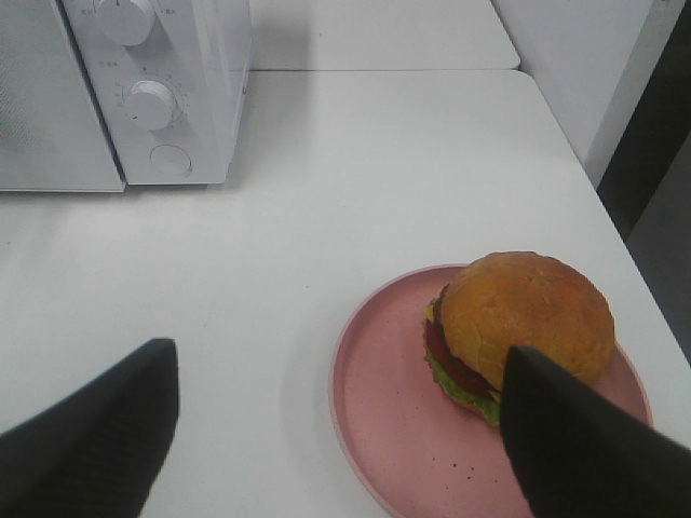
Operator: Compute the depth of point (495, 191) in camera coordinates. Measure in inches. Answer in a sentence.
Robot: Point (495, 191) appears at a camera distance of 21.2 in.
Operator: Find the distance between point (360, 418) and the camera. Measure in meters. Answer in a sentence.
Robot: Point (360, 418) sits 0.359 m from the camera.
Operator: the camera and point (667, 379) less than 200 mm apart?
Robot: no
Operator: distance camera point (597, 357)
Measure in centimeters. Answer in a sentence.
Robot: Point (597, 357) appears at a camera distance of 30.1 cm.
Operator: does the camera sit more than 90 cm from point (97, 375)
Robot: no
